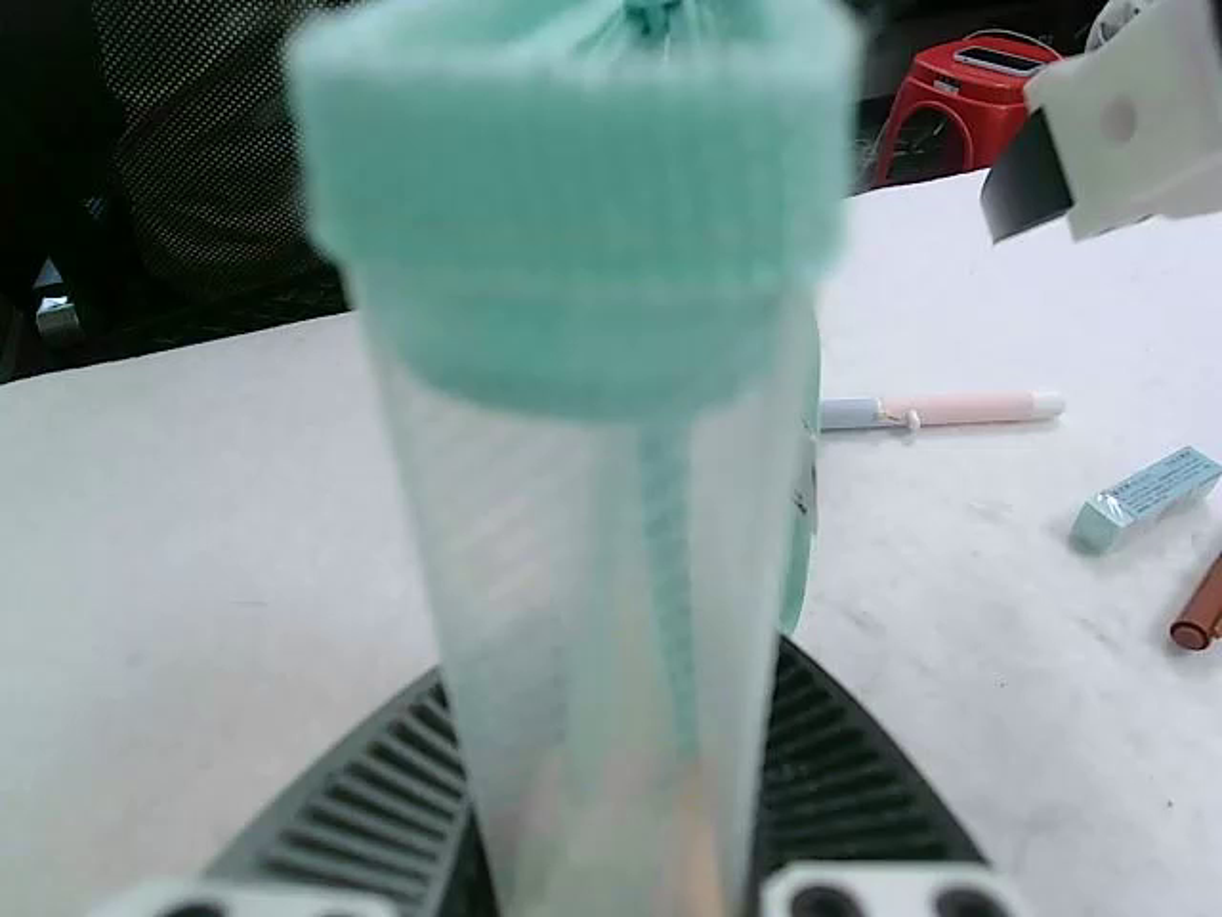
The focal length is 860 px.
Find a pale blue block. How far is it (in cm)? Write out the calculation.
Pixel: (1146, 495)
Opposite edges: (1129, 476), (1155, 521)
Apparent span = sqrt((1155 - 1129)**2 + (521 - 476)**2) = 52 px
Real span ~ 1.6 cm
Depth = focal length * real span / apparent span = 860 * 1.6 / 52 = 26.5 cm
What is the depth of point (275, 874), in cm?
10.3
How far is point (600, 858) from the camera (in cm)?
12.2
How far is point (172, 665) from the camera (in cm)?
28.8
